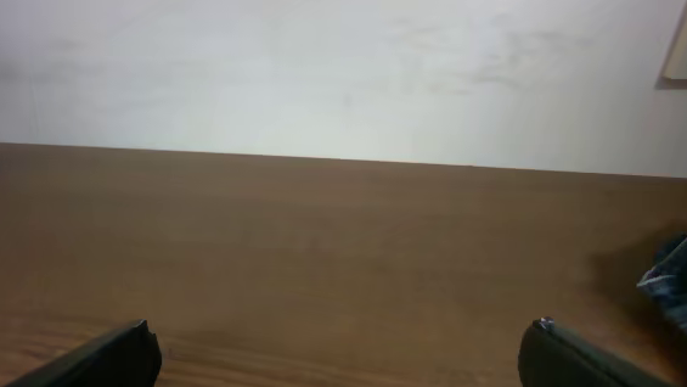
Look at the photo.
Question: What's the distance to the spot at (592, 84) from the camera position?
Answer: ~53.0 cm.

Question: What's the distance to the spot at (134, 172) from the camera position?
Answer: ~59.0 cm.

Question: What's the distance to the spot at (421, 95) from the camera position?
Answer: ~56.9 cm.

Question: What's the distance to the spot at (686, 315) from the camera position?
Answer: ~29.4 cm.

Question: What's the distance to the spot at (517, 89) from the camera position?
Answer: ~54.6 cm.

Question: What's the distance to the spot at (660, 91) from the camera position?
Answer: ~52.3 cm.

